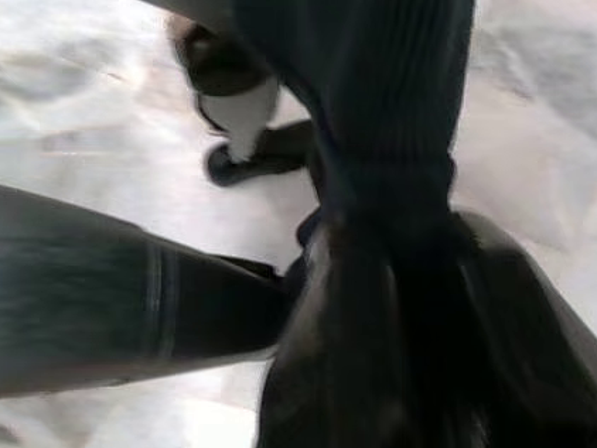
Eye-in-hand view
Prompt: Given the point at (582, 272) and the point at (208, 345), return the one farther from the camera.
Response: the point at (582, 272)

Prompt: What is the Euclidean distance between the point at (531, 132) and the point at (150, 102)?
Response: 56.9 centimeters

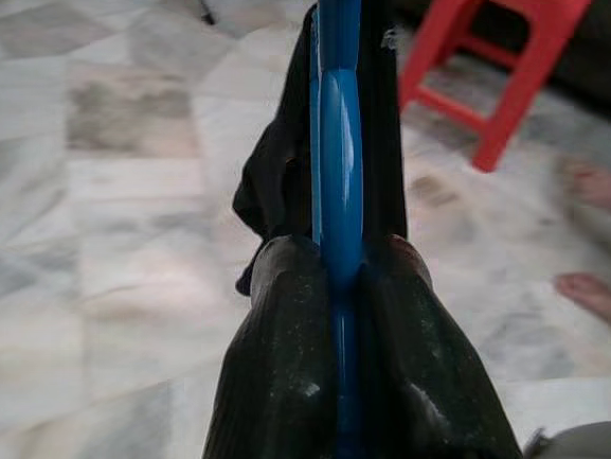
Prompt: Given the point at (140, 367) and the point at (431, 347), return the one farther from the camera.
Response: the point at (140, 367)

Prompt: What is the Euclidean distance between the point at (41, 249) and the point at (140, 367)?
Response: 31.9 centimeters

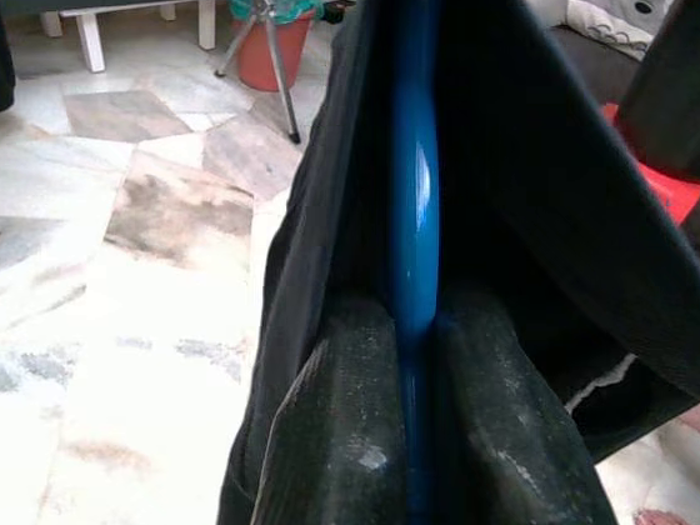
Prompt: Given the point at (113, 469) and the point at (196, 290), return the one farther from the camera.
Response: the point at (196, 290)

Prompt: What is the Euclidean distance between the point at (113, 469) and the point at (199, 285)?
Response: 37.0 centimeters

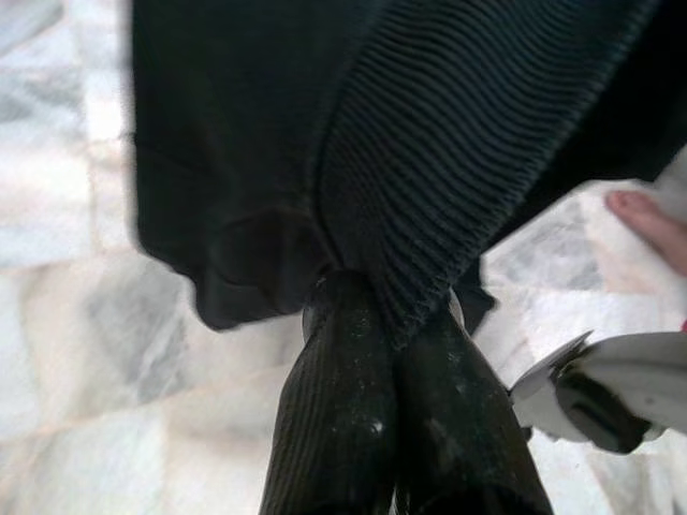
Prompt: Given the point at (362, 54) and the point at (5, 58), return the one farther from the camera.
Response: the point at (5, 58)

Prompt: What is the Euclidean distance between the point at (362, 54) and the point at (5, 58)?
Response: 94.6 centimeters

